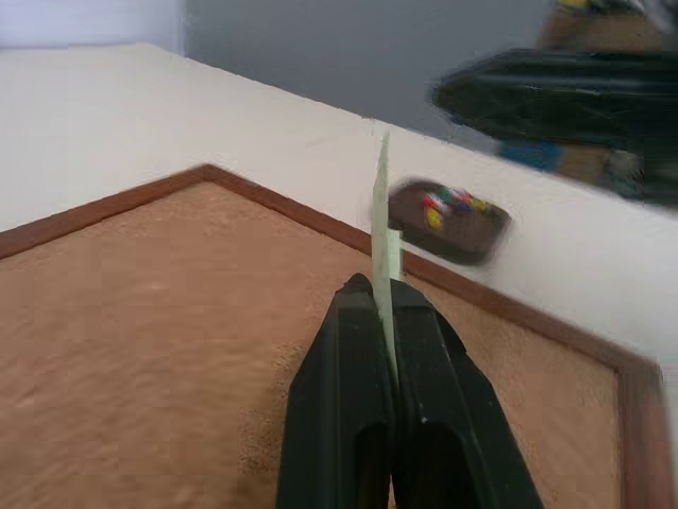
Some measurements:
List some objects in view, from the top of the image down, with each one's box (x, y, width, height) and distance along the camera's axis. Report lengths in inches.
- brown framed cork board: [0, 164, 673, 345]; 6.6 in
- dark brown tray: [389, 180, 122, 85]; 11.0 in
- colorful push pin: [450, 189, 22, 14]; 12.9 in
- colorful push pin: [424, 193, 25, 21]; 12.1 in
- colorful push pin: [471, 197, 19, 16]; 12.7 in
- colorful push pin: [426, 207, 17, 22]; 11.5 in

